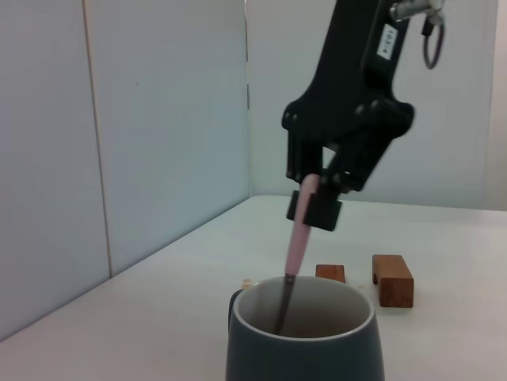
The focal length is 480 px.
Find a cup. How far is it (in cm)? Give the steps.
Position in the image: (328, 340)
Edges: (229, 328), (377, 328)
Span in the image = 377 - 229 = 148 px
Physical span ≈ 8.0 cm
Depth = focal length × physical span / span in the image = 480 × 8.0 / 148 = 25.9 cm
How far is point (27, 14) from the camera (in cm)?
43.3
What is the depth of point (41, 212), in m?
0.463
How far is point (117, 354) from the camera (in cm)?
40.2
